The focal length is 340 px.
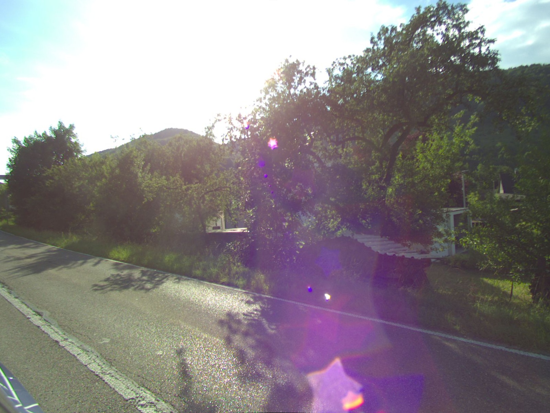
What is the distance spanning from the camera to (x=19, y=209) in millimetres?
29160

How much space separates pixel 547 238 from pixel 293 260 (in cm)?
526

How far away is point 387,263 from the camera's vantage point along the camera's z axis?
784cm

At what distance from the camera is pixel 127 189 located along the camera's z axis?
17.0 metres

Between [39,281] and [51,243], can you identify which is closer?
[39,281]

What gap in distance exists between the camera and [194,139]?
2053 centimetres

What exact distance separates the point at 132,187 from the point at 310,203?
11626 millimetres

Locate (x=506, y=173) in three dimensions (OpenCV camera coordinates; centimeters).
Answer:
(5322, -721, 7852)

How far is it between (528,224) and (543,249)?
2.83 feet

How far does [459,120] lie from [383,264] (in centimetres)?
704

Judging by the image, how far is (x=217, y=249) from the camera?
500 inches

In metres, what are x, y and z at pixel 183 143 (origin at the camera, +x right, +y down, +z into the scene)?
(-5.44, -3.63, 20.48)

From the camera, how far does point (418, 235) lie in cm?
1001

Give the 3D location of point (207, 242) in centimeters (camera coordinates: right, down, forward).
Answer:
(-261, 135, 1340)

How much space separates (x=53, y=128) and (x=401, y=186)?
3032cm

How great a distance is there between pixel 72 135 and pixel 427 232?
3065 centimetres

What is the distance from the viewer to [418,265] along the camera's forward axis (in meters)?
7.61

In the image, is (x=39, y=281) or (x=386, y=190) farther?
(x=386, y=190)

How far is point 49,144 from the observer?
28.7 metres

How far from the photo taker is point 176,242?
1346 cm

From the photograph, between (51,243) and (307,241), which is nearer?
(307,241)

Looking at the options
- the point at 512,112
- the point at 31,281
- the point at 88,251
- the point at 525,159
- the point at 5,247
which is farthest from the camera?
the point at 5,247

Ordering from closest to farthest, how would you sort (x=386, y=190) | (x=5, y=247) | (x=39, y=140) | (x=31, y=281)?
1. (x=31, y=281)
2. (x=386, y=190)
3. (x=5, y=247)
4. (x=39, y=140)
